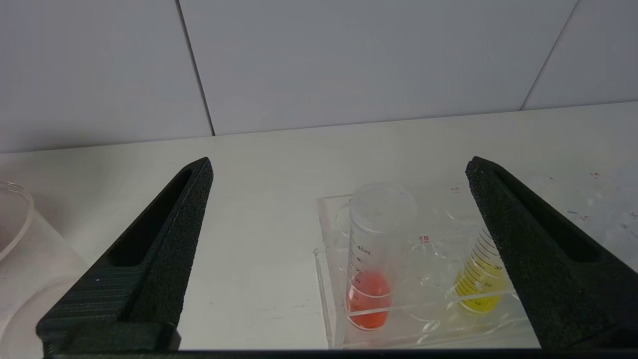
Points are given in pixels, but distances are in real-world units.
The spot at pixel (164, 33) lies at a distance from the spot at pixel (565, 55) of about 0.44 m.
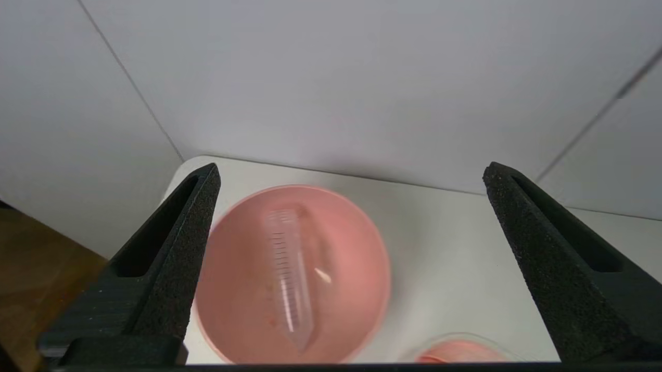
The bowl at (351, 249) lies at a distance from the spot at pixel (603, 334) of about 0.24 m.
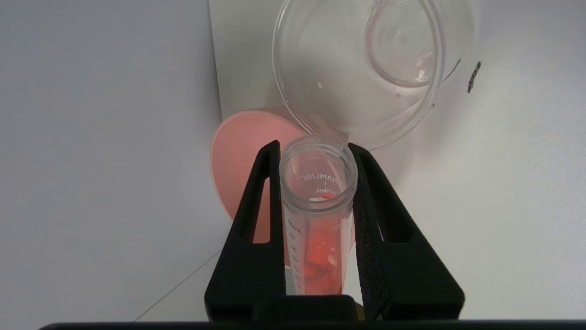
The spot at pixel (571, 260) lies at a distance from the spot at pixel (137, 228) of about 0.37 m.
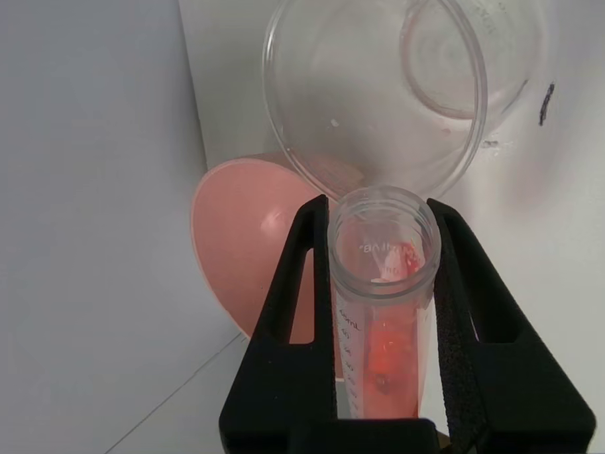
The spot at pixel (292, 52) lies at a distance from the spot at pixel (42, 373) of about 0.27 m.
